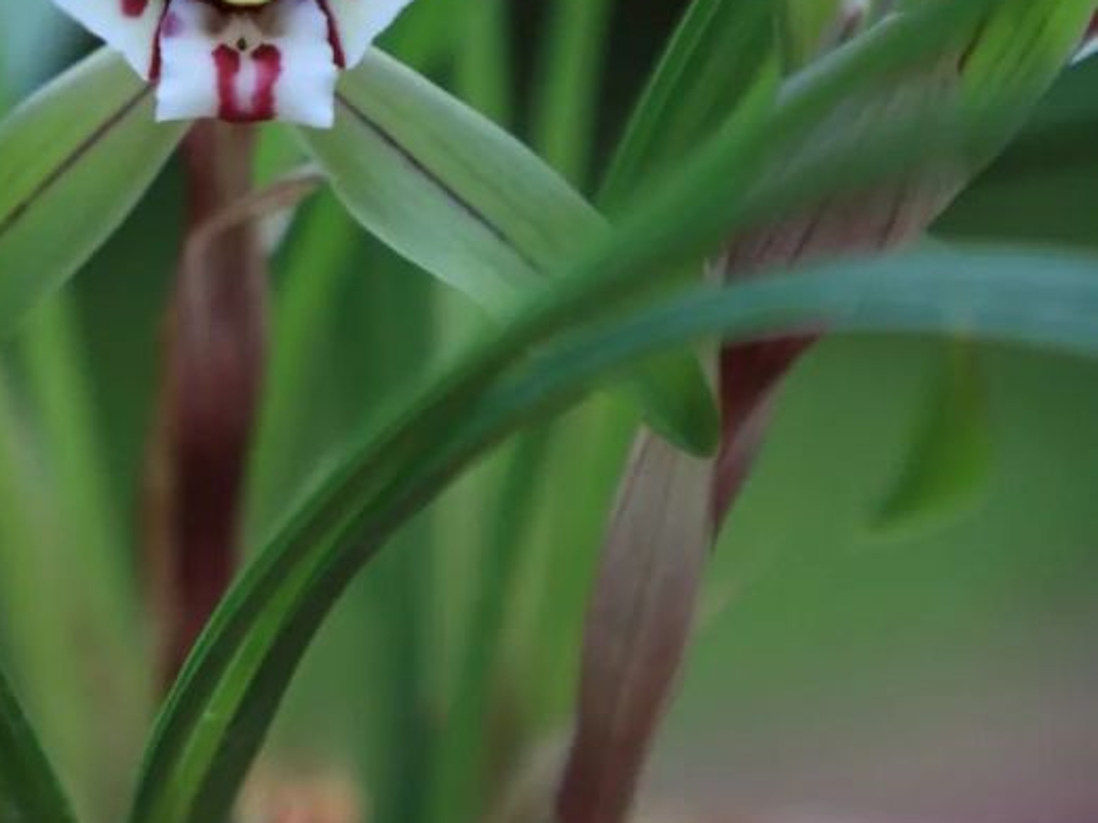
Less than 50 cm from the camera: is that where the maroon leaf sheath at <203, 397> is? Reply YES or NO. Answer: YES
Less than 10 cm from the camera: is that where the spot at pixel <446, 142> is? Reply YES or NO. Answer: NO
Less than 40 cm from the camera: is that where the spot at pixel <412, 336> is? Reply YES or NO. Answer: YES
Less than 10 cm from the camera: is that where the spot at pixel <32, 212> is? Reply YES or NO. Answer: NO
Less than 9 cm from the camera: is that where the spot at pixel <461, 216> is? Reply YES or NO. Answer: NO
